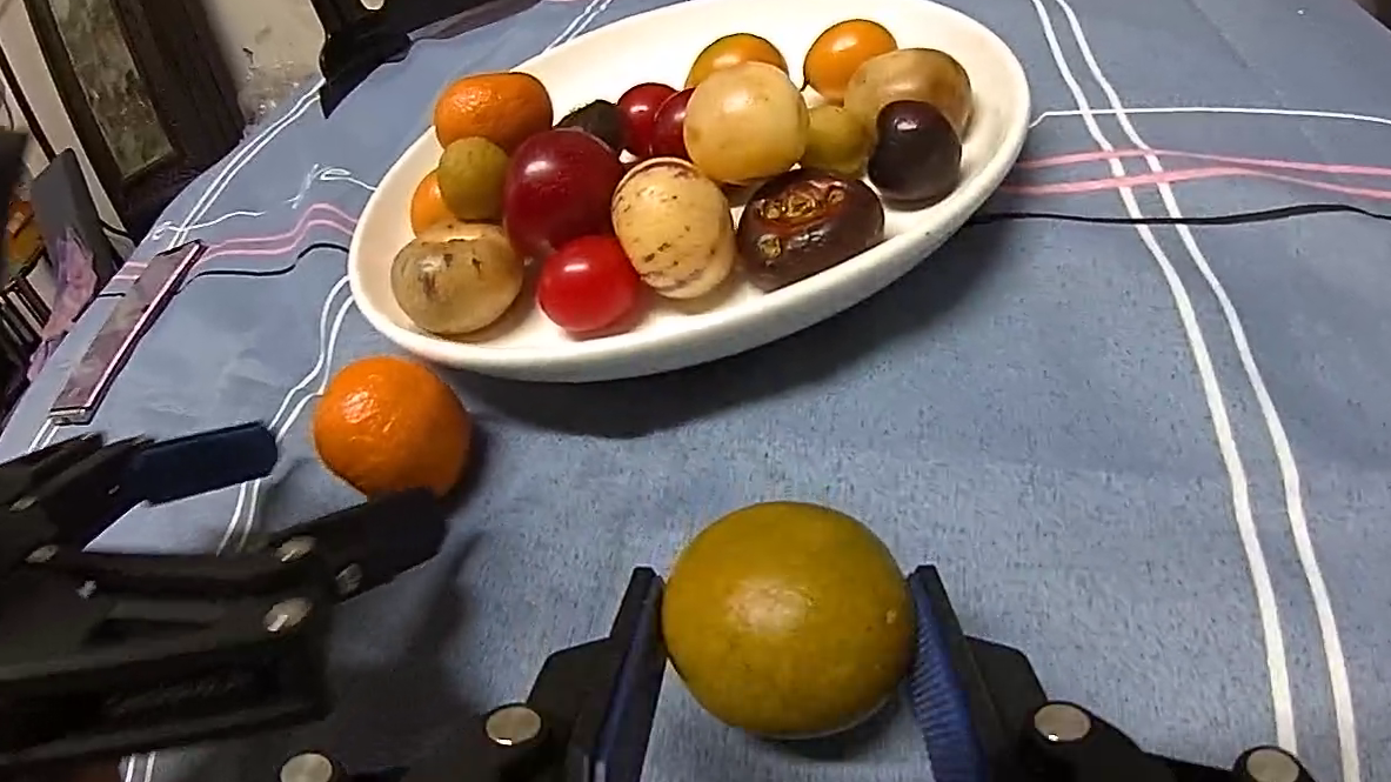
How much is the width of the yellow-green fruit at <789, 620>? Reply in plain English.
Side to side, the width of the yellow-green fruit at <789, 620> is about 3.9 centimeters.

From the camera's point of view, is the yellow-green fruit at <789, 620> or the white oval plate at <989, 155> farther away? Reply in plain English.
Given the white oval plate at <989, 155> and the yellow-green fruit at <789, 620>, the farther one from the lens is the white oval plate.

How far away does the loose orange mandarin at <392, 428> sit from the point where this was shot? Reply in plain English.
From the viewpoint of this photo, the loose orange mandarin at <392, 428> is 16.2 centimeters away.

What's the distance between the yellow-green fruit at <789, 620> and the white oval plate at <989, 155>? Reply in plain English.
Taking depth into account, the yellow-green fruit at <789, 620> and the white oval plate at <989, 155> are 15.8 centimeters apart.

